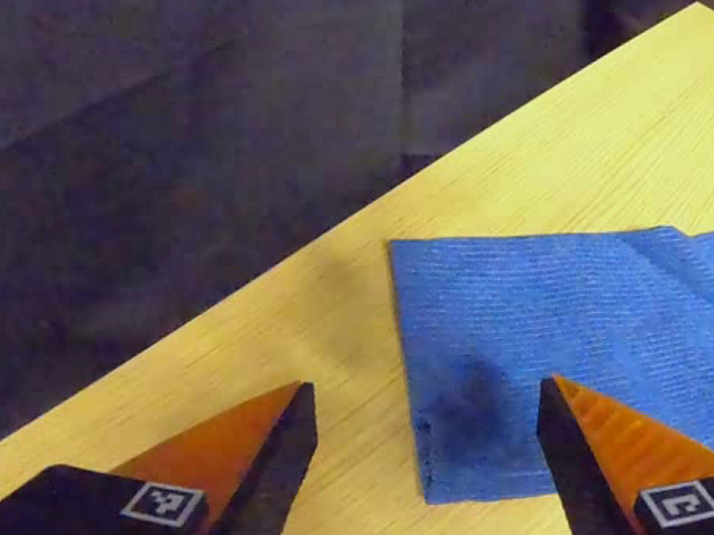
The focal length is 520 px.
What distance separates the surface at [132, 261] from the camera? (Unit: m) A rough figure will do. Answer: 0.67 m
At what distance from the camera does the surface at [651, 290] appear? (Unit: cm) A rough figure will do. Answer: 23 cm
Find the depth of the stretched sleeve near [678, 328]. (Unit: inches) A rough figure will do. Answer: 9 in
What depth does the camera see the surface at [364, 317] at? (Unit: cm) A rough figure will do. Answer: 23 cm
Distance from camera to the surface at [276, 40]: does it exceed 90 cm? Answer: no
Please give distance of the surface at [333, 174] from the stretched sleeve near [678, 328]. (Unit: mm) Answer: 590 mm
